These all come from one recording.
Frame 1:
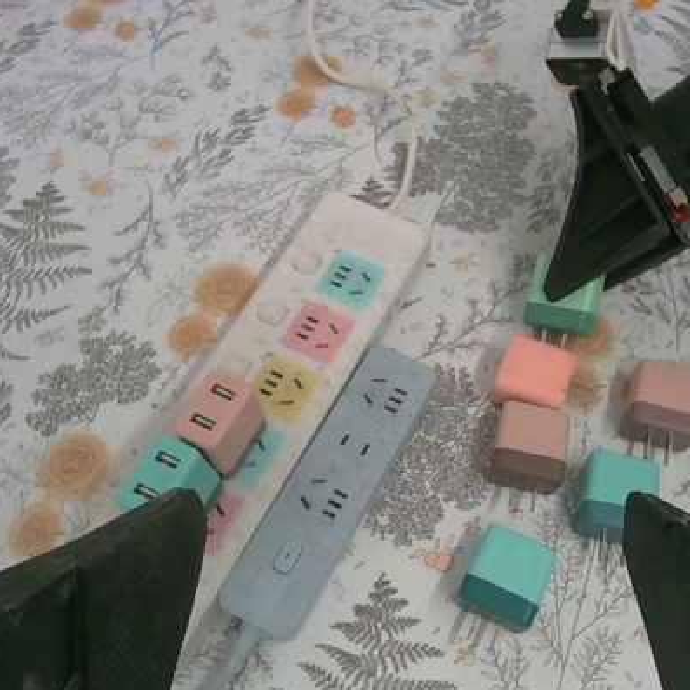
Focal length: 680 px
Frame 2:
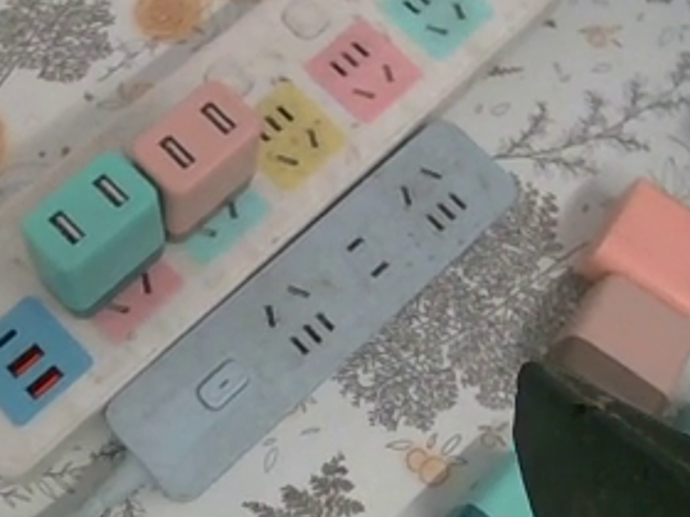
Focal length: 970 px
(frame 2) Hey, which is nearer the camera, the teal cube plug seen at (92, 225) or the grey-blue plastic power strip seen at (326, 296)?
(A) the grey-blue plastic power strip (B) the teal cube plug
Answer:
B
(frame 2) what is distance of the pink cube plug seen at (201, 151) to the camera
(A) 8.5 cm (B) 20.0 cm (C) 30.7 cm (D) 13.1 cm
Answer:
C
